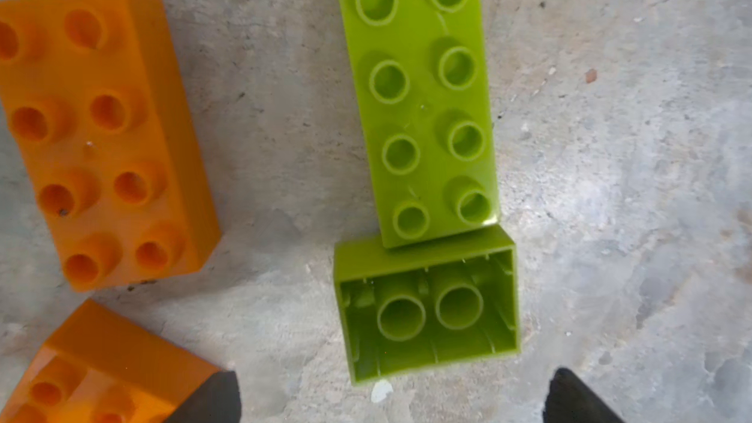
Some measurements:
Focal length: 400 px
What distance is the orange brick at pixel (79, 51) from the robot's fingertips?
3.7 in
